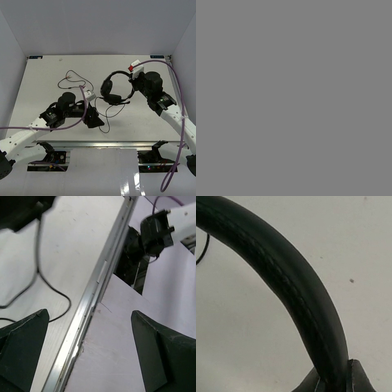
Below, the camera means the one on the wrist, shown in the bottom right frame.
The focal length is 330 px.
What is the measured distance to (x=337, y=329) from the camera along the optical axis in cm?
11.7

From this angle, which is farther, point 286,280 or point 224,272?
point 224,272

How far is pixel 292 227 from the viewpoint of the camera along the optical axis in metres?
0.502

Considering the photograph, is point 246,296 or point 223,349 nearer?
point 223,349

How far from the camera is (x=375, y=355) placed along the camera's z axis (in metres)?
0.426

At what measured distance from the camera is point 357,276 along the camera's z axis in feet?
1.573

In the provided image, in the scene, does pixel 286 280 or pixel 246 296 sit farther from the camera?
pixel 246 296

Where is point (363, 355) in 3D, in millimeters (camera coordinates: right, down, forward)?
(92, 82, 425)

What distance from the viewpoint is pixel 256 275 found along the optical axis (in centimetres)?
45.9

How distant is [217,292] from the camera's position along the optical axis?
0.441 meters

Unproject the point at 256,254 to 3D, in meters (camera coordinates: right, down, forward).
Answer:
(-0.012, -0.012, 0.110)

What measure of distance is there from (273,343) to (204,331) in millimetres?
83

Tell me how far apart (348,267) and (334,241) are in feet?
0.155

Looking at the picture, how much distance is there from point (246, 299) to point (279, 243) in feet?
1.097

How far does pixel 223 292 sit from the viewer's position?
44.2 centimetres

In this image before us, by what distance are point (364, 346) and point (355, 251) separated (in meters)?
0.153

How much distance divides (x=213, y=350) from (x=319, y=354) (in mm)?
316

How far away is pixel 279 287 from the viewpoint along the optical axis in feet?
0.359

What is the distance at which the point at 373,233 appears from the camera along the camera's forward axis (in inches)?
20.46

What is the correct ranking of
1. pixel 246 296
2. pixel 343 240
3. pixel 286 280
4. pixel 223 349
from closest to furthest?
pixel 286 280 < pixel 223 349 < pixel 246 296 < pixel 343 240

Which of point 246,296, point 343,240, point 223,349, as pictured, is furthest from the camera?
point 343,240

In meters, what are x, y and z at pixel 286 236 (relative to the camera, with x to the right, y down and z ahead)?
(-0.010, -0.083, 0.494)
